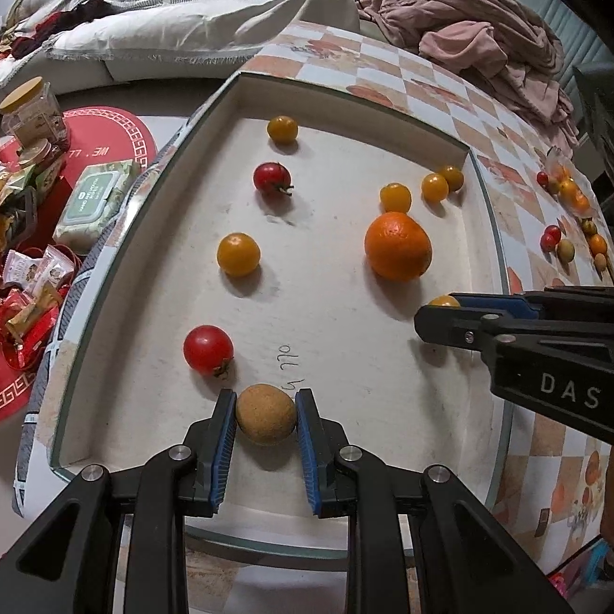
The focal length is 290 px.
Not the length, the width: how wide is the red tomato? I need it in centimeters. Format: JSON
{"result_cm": 2.2}
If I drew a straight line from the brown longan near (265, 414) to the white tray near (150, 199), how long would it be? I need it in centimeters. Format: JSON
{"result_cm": 11.4}
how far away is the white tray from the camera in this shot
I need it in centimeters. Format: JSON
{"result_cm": 12.8}
